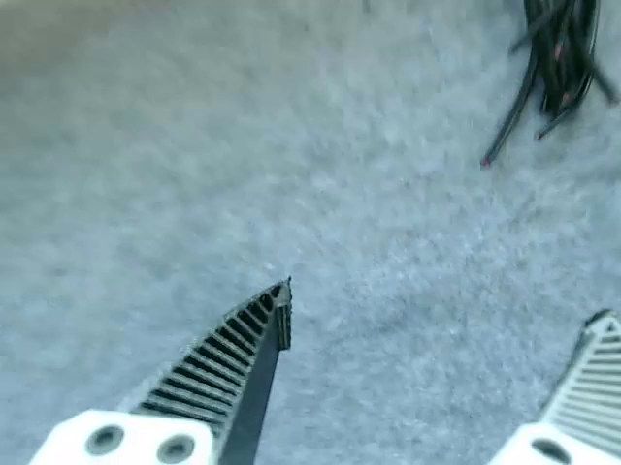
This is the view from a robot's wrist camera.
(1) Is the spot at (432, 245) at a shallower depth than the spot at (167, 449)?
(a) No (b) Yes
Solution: a
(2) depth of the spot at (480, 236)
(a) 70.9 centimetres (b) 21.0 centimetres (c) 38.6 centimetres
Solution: b
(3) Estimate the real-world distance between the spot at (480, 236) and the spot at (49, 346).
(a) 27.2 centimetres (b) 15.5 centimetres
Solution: a
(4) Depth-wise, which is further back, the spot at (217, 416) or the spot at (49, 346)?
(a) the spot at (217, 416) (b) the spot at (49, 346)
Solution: b
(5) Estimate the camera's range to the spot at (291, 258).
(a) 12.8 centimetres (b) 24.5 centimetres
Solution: b
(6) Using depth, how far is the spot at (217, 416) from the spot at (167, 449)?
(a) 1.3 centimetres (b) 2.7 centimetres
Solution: a
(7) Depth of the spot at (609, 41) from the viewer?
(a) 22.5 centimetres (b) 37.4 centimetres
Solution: a
